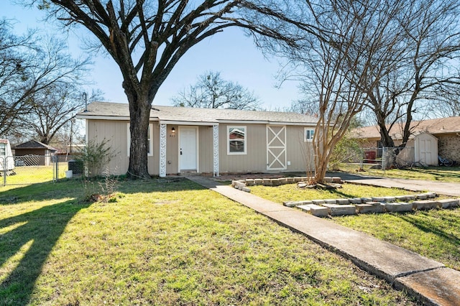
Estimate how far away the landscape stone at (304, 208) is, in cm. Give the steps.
Edge pixels: (296, 206), (310, 210)
True size ≈ 26.6 cm
Size in pixels = sqrt((310 - 296)^2 + (210 - 206)^2) = 15 px
Focal length ≈ 260 px
Distance = focal length * true size / size in pixels = 260 * 26.6 / 15 = 461.1 cm
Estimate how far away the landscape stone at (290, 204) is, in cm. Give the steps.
Edge pixels: (282, 204), (299, 204)
True size ≈ 32.0 cm
Size in pixels = 299 - 282 = 17 px
Distance = focal length * true size / size in pixels = 260 * 32.0 / 17 = 489.4 cm
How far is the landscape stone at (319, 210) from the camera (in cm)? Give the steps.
Edge pixels: (310, 209), (328, 213)
True size ≈ 31.0 cm
Size in pixels = sqrt((328 - 310)^2 + (213 - 209)^2) = 18 px
Distance = focal length * true size / size in pixels = 260 * 31.0 / 18 = 447.8 cm
